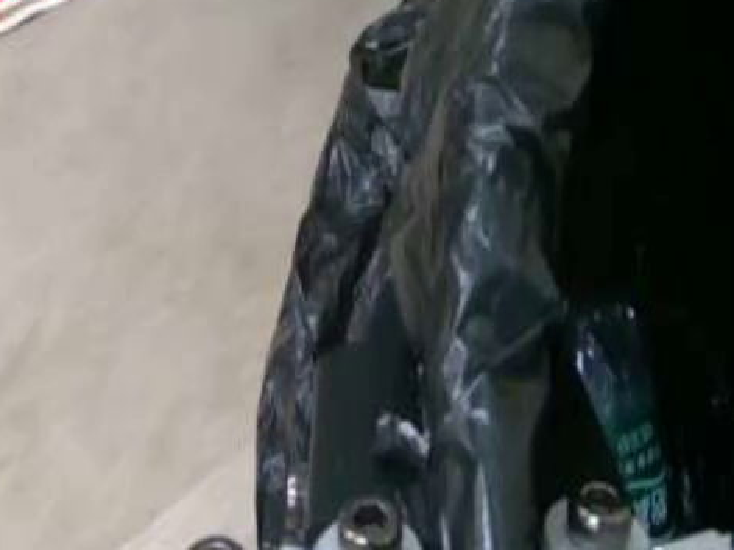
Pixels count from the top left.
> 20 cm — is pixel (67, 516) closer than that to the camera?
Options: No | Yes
No
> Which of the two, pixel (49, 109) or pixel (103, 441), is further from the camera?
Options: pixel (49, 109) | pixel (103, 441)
pixel (49, 109)
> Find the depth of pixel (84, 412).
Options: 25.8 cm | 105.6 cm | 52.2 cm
52.2 cm
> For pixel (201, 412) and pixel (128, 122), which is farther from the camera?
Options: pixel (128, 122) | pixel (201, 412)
pixel (128, 122)
